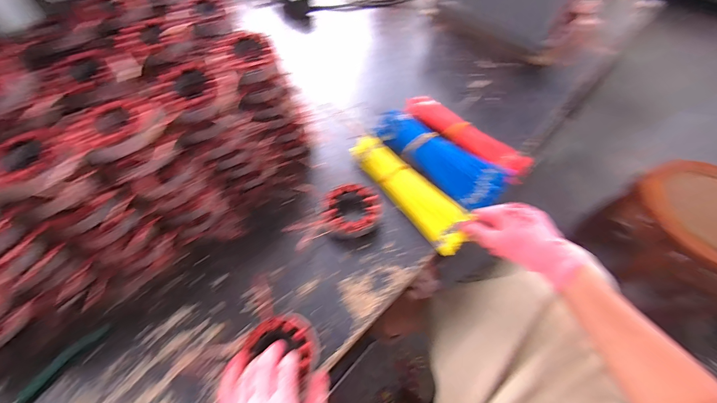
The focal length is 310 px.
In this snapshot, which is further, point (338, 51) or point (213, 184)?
point (338, 51)

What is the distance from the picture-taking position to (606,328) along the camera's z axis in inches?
13.69

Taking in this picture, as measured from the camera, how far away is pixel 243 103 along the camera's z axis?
1.442ft

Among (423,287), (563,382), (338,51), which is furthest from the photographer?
(338,51)

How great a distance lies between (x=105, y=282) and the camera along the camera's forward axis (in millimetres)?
418

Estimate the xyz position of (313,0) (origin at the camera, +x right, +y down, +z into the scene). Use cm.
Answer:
(-11.8, -53.2, 83.0)

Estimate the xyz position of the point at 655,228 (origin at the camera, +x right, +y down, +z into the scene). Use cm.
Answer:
(68.8, 6.2, 72.8)

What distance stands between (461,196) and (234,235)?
13.90 inches

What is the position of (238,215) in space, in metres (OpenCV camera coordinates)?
(-0.192, 0.022, 0.504)

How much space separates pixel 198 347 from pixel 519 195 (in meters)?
1.347

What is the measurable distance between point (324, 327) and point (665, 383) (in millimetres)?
367

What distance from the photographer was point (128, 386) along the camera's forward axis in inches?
14.81

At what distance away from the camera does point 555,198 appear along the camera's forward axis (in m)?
1.253

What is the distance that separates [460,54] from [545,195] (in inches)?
31.86

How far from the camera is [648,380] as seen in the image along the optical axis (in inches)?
12.84

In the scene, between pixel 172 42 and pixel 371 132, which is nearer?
pixel 172 42

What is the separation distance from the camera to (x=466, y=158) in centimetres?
53.0

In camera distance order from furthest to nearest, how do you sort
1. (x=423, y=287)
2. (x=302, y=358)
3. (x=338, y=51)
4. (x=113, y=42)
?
1. (x=338, y=51)
2. (x=423, y=287)
3. (x=113, y=42)
4. (x=302, y=358)

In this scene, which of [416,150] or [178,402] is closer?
[178,402]

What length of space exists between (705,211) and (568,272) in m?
0.773

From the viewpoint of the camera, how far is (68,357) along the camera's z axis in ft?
1.279

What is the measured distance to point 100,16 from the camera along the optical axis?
0.502 m

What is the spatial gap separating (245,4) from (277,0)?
0.095 meters
